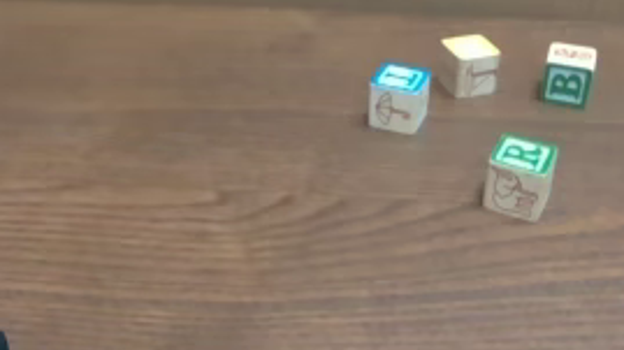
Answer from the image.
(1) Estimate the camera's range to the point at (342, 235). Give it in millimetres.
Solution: 378 mm.
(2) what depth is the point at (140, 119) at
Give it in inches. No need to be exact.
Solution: 19 in.
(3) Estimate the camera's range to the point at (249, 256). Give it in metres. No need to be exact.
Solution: 0.37 m.
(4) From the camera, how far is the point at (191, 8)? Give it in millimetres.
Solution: 619 mm.
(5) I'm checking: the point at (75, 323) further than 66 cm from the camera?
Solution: No.
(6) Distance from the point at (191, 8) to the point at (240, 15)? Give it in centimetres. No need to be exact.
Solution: 5 cm.
